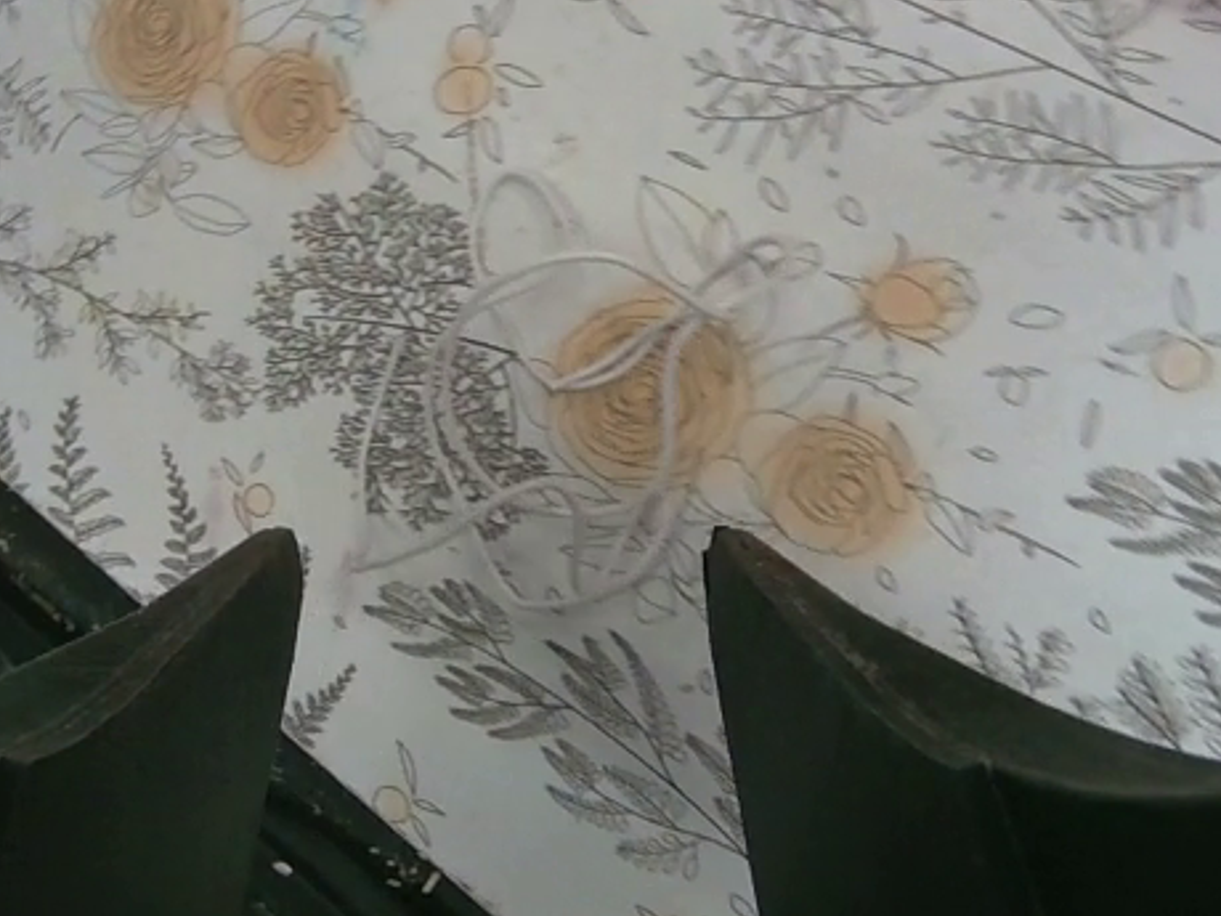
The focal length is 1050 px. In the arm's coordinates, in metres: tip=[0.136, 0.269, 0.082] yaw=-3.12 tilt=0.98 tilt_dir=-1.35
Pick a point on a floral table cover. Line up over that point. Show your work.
Floral table cover: pixel (123, 91)
Where the gripper would land: (601, 537)
Offset right in the picture ≈ -0.117 m
Offset up in the picture ≈ 0.107 m
Picture right, in the arm's axes = (cos(yaw), sin(yaw)) = (cos(-3.12), sin(-3.12)) = (-1.000, -0.022)
Picture up, in the arm's axes = (-sin(yaw), cos(yaw)) = (0.022, -1.000)
Move = offset right × picture right + offset up × picture up = -0.117 × (-1.000, -0.022) + 0.107 × (0.022, -1.000) = (0.119, -0.104) m
Goal = tip + move = (0.136, 0.269) + (0.119, -0.104) = (0.255, 0.165) m
Distance to move = √(0.119² + (-0.104)²) = 0.158 m
Lined up before the move (within 0.02 m)? 0.158 ≥ 0.02, so no
